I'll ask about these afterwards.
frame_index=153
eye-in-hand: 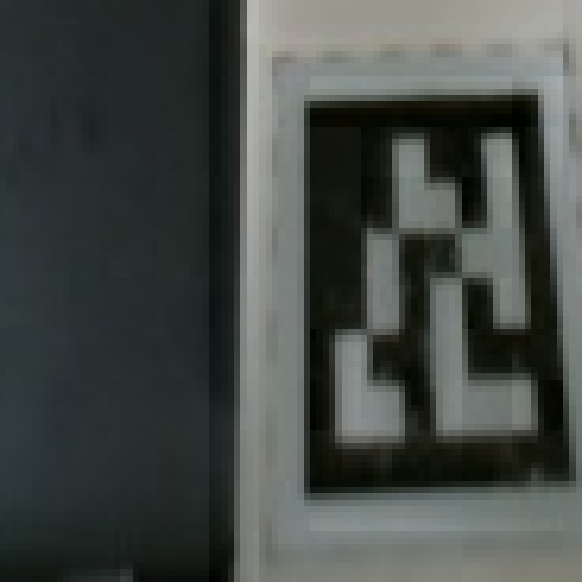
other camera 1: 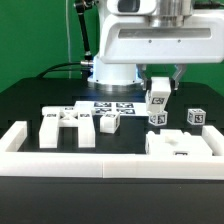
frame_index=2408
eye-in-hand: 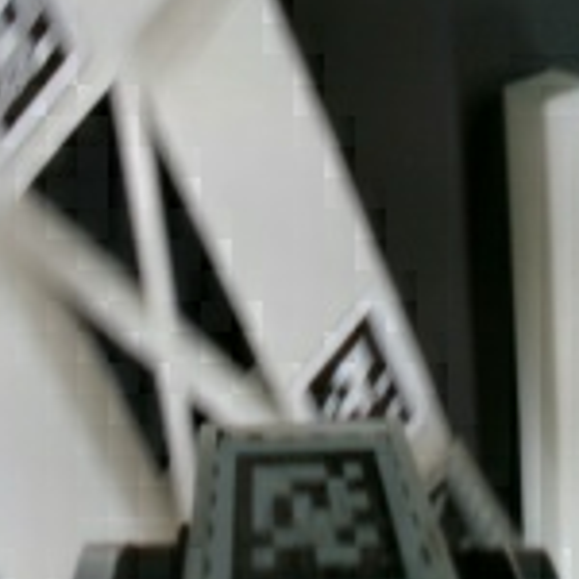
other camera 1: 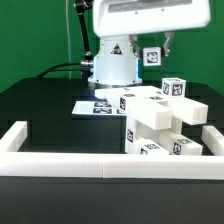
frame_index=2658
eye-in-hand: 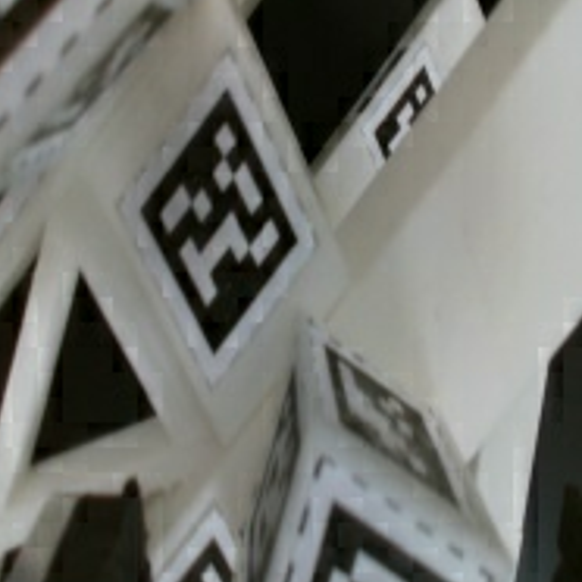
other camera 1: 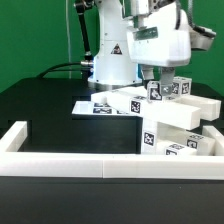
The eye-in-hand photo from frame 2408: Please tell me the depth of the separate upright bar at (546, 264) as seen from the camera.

23.1 centimeters

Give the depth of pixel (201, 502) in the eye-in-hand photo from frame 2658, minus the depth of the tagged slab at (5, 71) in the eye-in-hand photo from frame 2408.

-3.3 centimeters

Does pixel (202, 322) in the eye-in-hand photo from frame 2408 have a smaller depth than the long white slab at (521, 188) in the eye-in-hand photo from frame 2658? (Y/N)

N

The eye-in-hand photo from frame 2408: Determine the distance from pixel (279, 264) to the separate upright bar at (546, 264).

13.3 centimeters

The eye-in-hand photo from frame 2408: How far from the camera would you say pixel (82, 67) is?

13.7 centimeters

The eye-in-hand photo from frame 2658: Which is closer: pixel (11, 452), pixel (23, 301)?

pixel (11, 452)

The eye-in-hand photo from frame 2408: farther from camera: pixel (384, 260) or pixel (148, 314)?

pixel (384, 260)

